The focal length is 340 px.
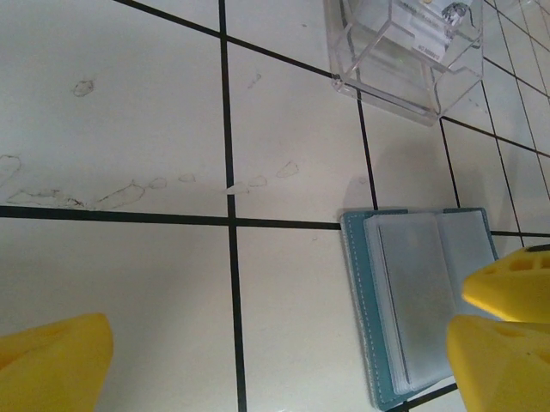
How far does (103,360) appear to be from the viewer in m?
0.09

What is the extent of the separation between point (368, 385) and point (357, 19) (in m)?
0.22

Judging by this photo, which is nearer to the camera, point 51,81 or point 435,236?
point 51,81

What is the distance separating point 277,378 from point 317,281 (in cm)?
5.0

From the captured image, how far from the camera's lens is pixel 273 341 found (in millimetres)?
152

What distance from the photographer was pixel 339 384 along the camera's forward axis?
16.5 cm

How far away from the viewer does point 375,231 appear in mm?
191

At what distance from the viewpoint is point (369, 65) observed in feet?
0.79

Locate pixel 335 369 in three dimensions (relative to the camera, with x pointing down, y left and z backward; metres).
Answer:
(0.079, -0.030, -0.166)

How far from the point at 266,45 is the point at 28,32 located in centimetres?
11.4

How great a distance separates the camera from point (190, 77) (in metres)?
0.16

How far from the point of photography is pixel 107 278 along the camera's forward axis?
0.400ft

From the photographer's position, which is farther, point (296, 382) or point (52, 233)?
point (296, 382)

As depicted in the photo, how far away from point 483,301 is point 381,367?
6.5 cm

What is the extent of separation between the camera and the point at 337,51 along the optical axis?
0.23m

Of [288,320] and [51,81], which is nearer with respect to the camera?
[51,81]

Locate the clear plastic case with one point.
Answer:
[400, 48]

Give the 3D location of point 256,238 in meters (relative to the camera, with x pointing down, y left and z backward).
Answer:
(0.014, 0.008, -0.160)
